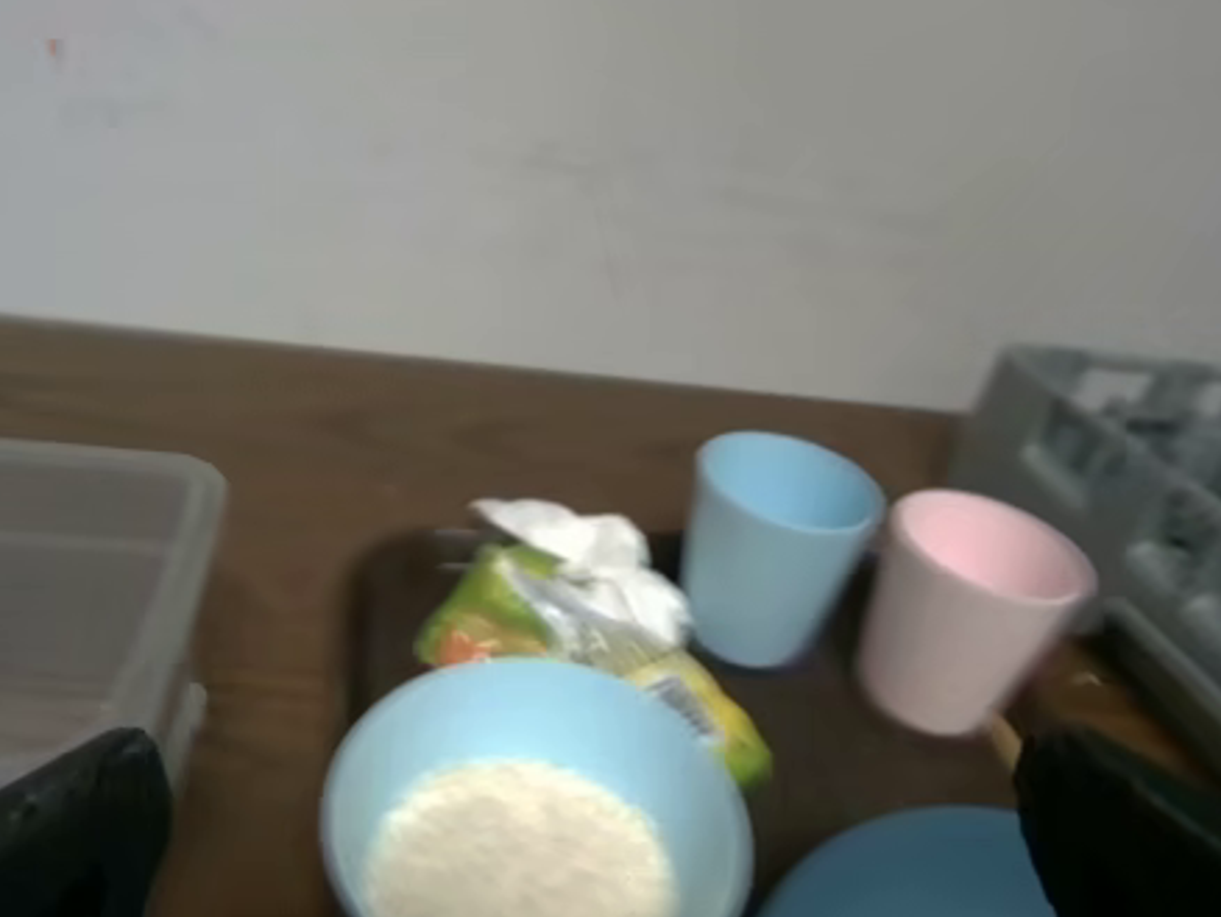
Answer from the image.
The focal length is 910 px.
Is the light blue cup @ (787,494) thinner than 31mm in width?
Answer: no
Given the location of the pink cup @ (946,645), what camera-frame translation (left/right, up/down, forward/back) would bring the light blue cup @ (787,494) to it?
Answer: 50mm right, 56mm down, 53mm back
